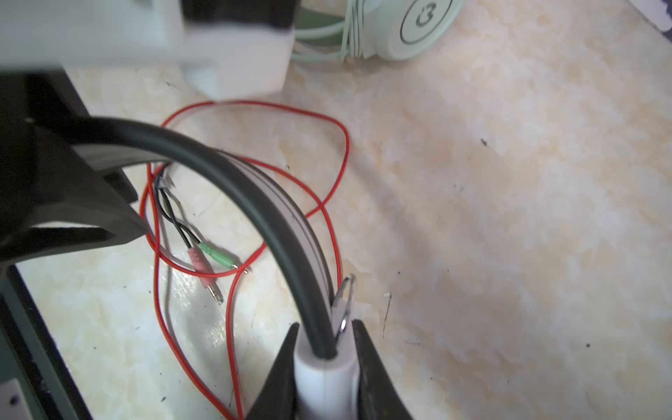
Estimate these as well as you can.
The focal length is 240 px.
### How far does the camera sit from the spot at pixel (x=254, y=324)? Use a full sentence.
From where the picture was taken, the spot at pixel (x=254, y=324) is about 20.0 centimeters away.

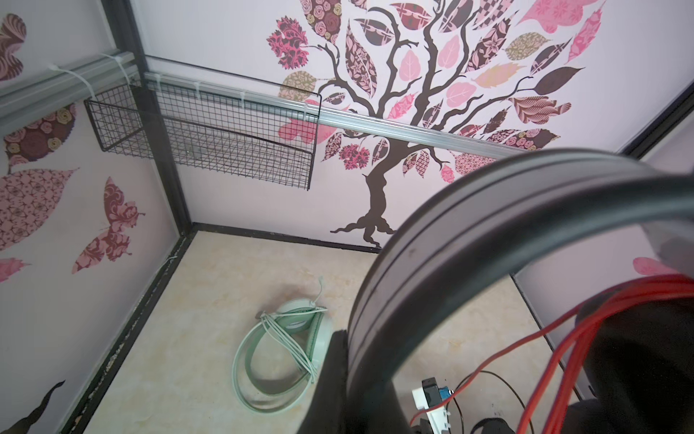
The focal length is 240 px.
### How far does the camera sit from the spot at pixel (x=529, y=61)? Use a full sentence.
From where the picture was taken, the spot at pixel (x=529, y=61) is about 52.4 centimeters away.

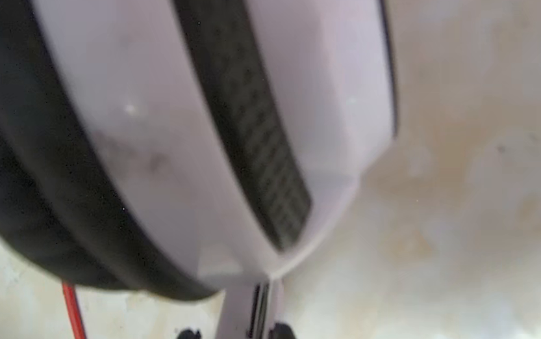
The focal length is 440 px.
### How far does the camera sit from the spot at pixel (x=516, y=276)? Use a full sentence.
From where the picture was taken, the spot at pixel (x=516, y=276) is about 12.0 centimeters away.

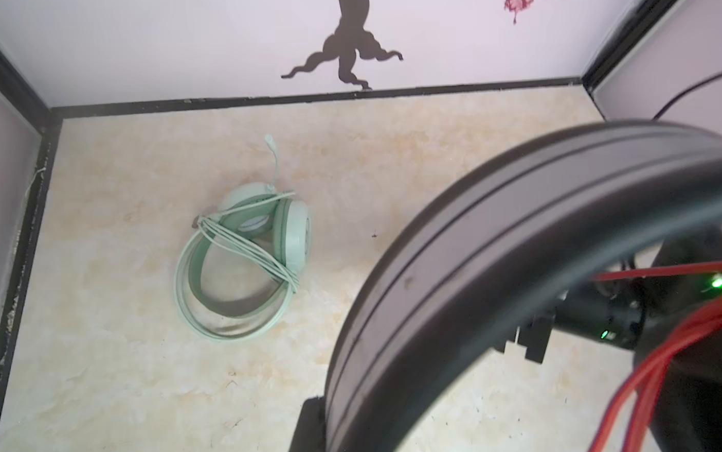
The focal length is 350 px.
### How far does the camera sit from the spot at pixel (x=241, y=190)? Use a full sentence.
From where the picture was taken, the spot at pixel (x=241, y=190) is about 48.0 centimeters away.

